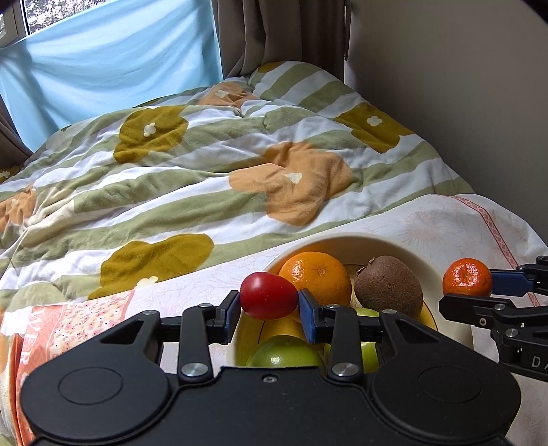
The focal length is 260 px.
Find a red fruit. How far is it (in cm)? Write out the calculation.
Location: (269, 300)
Endpoints: (268, 272), (268, 320)
Apparent size = 320 - 272 = 48 px
Physical size: about 2.7 cm
Distance = focal length * physical size / apparent size = 260 * 2.7 / 48 = 14.6 cm
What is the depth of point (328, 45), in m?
0.980
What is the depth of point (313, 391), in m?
0.055
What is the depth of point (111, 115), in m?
0.722
